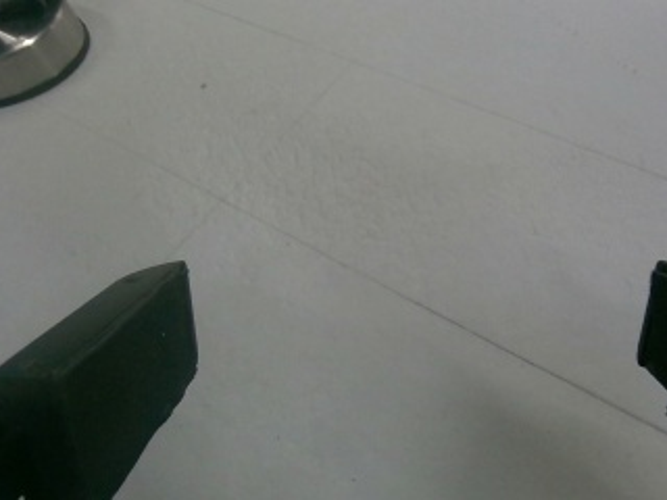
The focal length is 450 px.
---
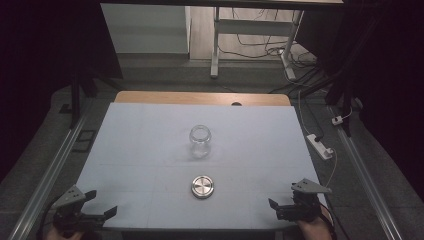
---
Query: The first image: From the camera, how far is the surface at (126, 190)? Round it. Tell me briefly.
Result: Looks like 7 inches.
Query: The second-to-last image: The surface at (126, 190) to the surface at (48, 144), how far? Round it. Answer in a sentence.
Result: My estimate is 2 inches.
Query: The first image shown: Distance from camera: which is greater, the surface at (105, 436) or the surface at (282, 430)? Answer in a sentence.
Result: The surface at (282, 430) is deeper.
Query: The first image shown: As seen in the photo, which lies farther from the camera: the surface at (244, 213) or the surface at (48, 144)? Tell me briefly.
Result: Probably the surface at (48, 144).
